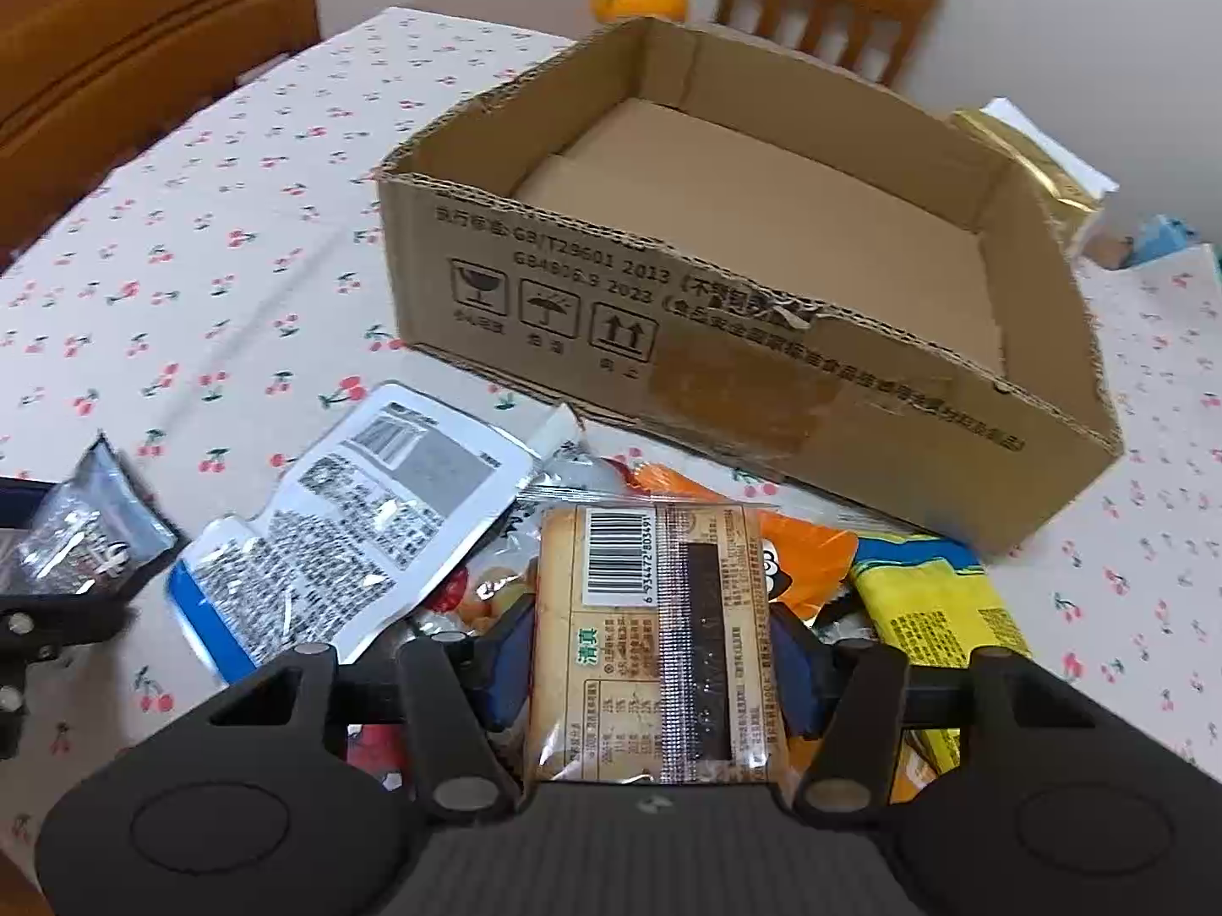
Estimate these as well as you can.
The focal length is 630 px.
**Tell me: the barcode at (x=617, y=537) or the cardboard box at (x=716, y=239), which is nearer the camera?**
The barcode is closest.

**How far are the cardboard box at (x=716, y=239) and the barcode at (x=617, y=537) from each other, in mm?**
Estimated: 186 millimeters.

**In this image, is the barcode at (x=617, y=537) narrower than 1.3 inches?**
Yes.

